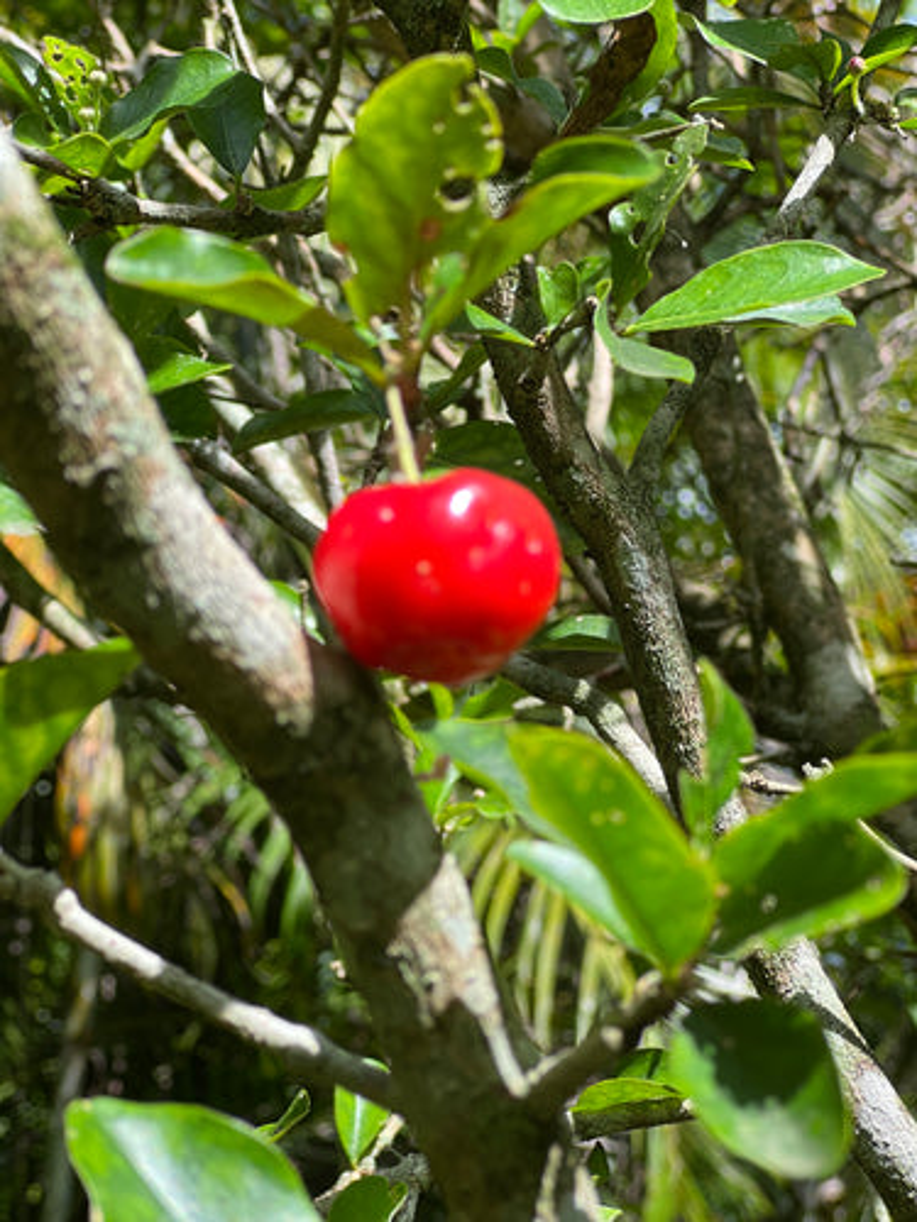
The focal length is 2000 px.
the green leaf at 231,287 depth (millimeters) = 185
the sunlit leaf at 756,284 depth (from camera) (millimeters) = 237
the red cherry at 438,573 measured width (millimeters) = 23
